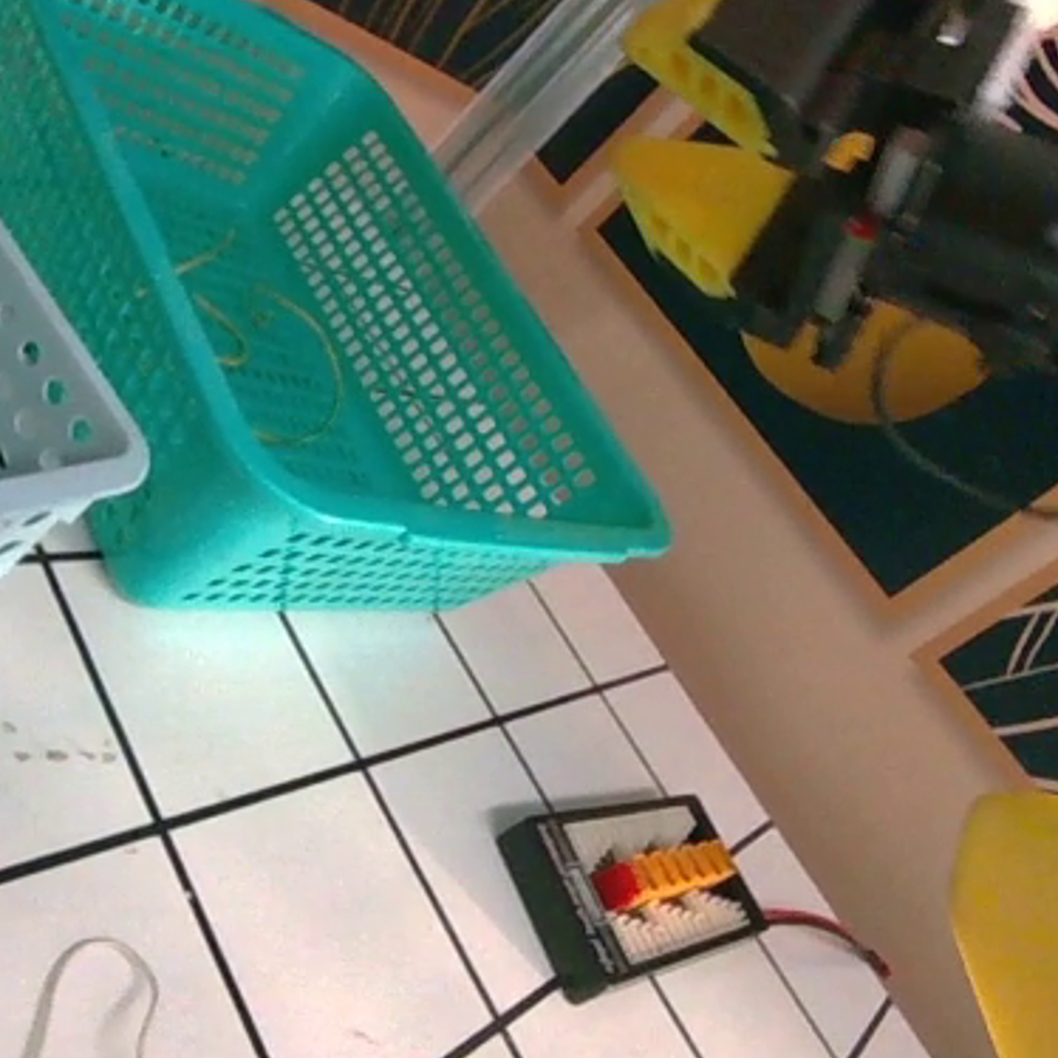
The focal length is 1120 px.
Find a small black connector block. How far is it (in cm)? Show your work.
Pixel: (629, 886)
Edge pixels: (602, 807), (663, 965)
Span in the image = sqrt((663 - 602)^2 + (965 - 807)^2) = 169 px
Real span ≈ 6.5 cm
Depth = focal length * real span / span in the image = 1120 * 6.5 / 169 = 43.1 cm
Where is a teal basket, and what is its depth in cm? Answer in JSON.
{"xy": [371, 431], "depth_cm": 57.8}
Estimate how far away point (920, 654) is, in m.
0.639
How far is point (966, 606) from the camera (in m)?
0.628
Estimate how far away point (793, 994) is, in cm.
51.7
